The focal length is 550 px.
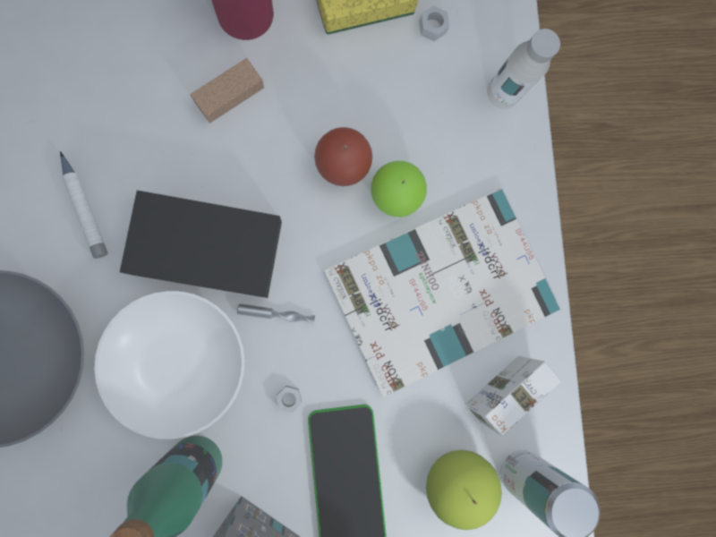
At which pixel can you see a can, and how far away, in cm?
(551, 494), 51.8 cm

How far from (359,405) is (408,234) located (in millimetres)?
205

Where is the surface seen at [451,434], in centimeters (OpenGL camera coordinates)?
(10.9, -19.3, -64.5)

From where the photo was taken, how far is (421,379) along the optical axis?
0.65 metres

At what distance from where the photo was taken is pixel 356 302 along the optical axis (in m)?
0.64

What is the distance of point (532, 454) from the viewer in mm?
630

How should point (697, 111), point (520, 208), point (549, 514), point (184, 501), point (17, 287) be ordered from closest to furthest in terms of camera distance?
point (184, 501)
point (549, 514)
point (17, 287)
point (520, 208)
point (697, 111)

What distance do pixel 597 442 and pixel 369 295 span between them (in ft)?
3.57

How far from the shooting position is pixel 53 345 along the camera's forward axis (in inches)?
24.18

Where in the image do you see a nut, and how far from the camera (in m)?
(437, 16), 0.677 m

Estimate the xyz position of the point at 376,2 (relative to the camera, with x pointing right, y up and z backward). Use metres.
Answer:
(0.021, 0.309, -0.642)

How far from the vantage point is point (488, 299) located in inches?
25.62

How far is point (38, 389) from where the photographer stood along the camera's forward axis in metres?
0.61

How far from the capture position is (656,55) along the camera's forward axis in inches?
60.66

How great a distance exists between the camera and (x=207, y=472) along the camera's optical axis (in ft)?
1.78

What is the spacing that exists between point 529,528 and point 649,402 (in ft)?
3.26

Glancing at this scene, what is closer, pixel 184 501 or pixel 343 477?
pixel 184 501

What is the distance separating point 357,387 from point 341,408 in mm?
30

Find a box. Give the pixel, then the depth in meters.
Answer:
[513,393], 0.577 meters

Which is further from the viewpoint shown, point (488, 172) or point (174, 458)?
point (488, 172)
